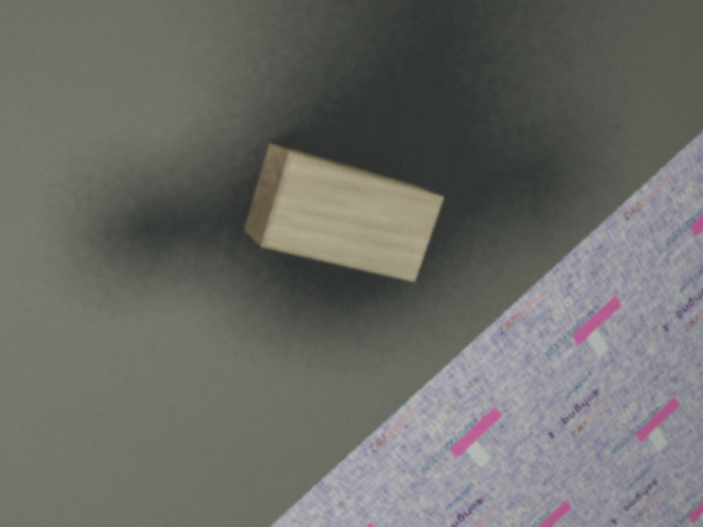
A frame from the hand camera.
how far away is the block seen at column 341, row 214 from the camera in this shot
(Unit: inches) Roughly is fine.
8 inches

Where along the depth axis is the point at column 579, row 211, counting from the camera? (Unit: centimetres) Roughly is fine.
27 centimetres

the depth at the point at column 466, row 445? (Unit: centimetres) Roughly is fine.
152 centimetres

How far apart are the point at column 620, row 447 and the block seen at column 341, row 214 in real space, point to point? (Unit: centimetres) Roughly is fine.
167 centimetres

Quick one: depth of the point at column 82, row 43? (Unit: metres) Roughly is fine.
0.19 metres

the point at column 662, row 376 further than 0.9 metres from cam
yes

